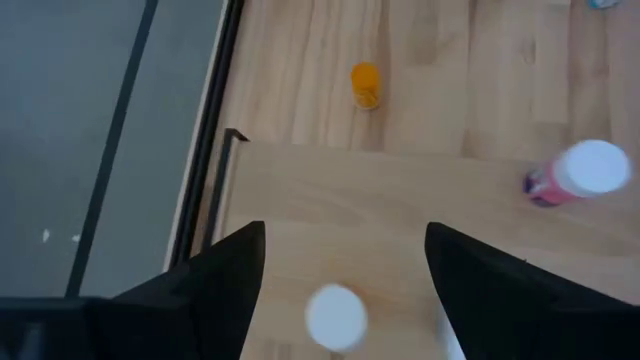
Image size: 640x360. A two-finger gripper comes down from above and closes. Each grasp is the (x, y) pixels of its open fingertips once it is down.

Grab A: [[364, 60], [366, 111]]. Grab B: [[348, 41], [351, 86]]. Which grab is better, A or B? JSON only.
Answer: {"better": "A", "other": "finger_hits_object"}

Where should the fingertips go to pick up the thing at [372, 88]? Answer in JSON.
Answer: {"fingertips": [[346, 88], [386, 83]]}

